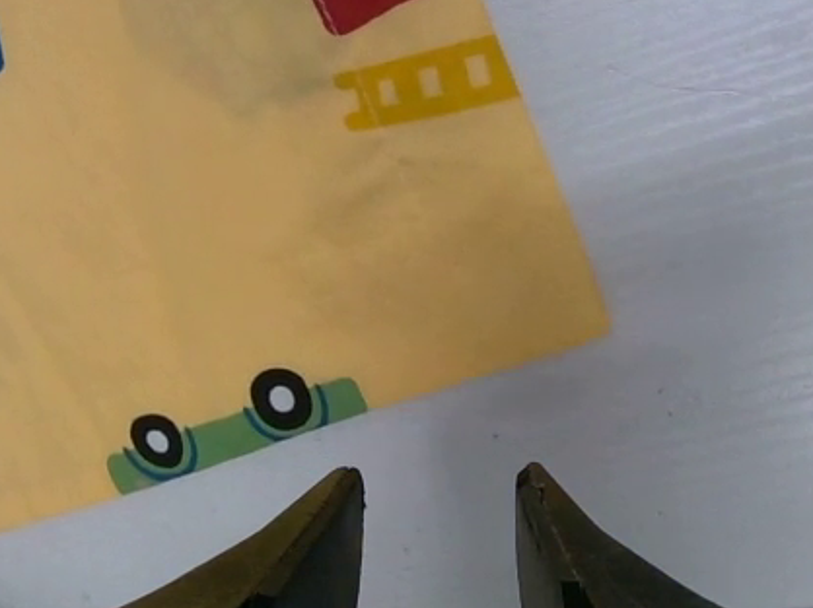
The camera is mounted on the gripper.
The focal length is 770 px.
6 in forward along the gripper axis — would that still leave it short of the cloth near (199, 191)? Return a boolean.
False
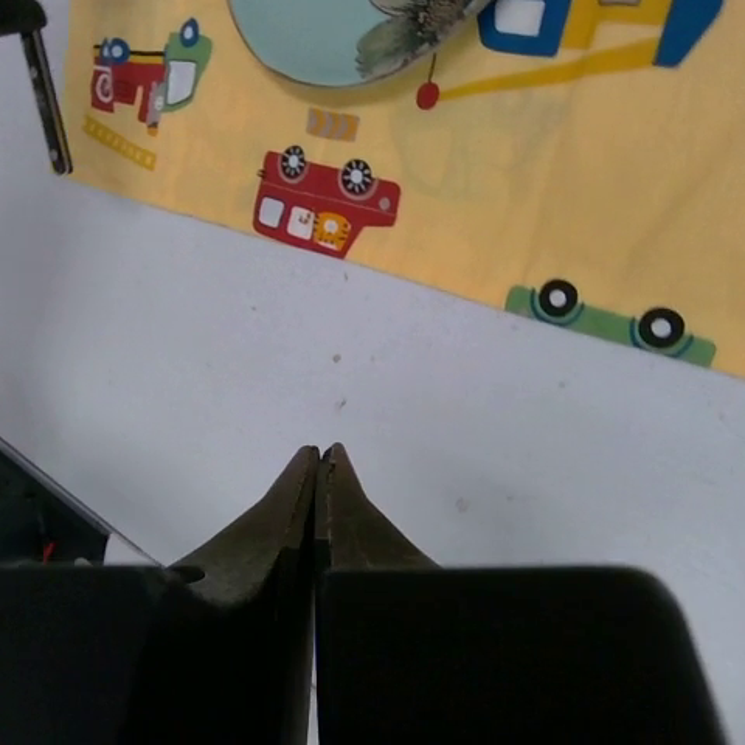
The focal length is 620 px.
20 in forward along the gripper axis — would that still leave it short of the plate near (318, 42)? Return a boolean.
False
